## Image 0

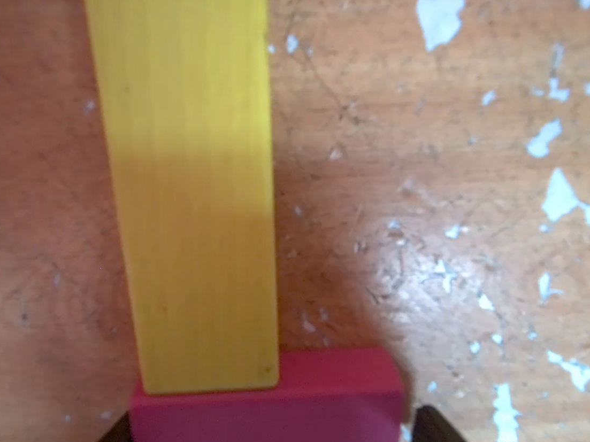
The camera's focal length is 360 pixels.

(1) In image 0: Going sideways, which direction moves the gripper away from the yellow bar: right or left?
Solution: Right
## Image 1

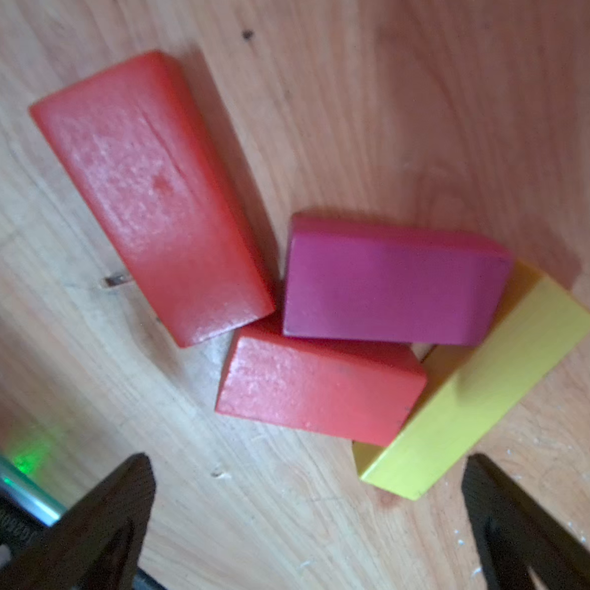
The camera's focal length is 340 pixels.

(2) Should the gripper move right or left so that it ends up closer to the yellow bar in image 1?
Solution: Right
